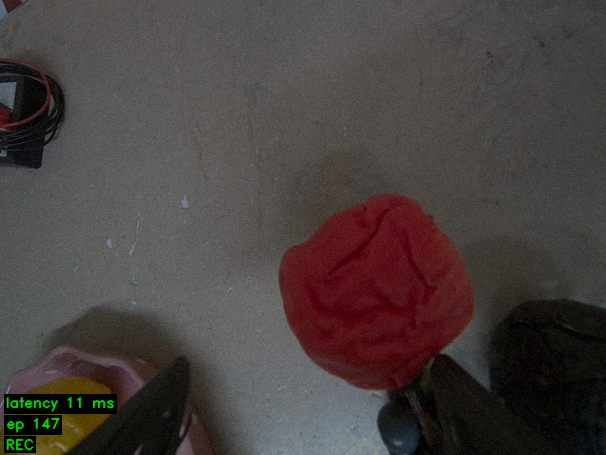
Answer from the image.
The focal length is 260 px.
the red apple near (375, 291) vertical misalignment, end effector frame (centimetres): up by 3.2
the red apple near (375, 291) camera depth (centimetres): 8.5
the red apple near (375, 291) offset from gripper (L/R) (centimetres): right by 2.2
